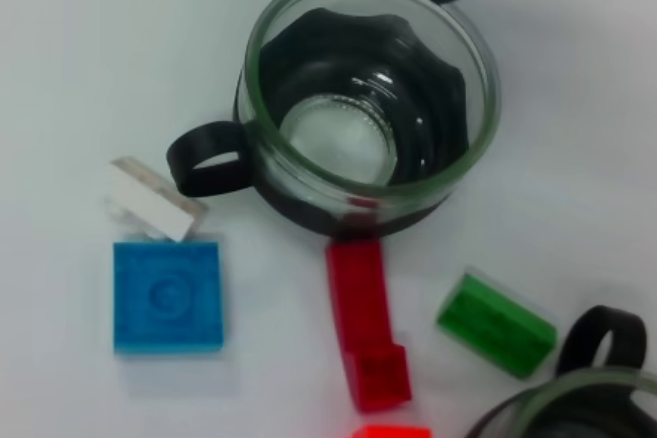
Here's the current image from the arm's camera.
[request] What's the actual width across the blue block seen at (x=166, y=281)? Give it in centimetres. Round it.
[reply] The blue block seen at (x=166, y=281) measures 3cm across.
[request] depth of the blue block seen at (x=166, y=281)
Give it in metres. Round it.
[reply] The blue block seen at (x=166, y=281) appears at a camera distance of 0.28m.
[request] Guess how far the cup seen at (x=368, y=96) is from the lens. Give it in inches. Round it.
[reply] In this image, the depth of the cup seen at (x=368, y=96) is roughly 12in.
